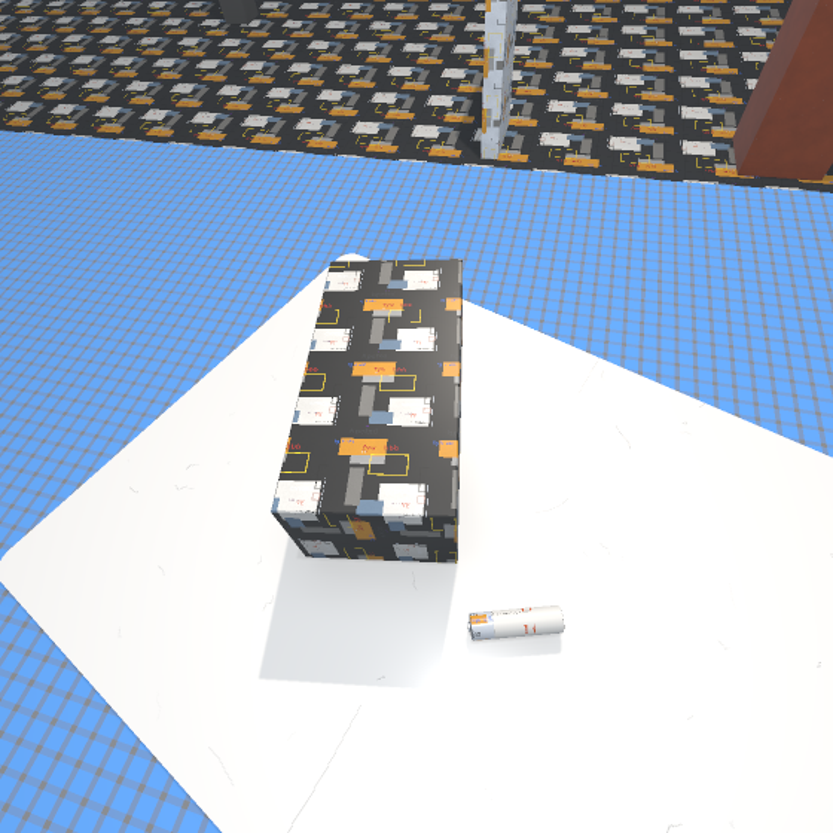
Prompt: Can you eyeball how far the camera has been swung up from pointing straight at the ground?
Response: approximately 34°

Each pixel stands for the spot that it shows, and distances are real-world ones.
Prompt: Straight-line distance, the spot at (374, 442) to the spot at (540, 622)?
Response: approximately 13.2 cm

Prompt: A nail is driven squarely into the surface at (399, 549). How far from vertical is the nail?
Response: approximately 90°

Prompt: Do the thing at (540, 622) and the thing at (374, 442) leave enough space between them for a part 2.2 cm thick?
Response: yes

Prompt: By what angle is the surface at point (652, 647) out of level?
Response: approximately 0°

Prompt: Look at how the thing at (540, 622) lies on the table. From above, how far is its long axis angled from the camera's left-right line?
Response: approximately 4°

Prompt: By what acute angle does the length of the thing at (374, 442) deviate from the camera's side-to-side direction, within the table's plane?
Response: approximately 86°

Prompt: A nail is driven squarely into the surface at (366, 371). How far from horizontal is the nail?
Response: approximately 90°

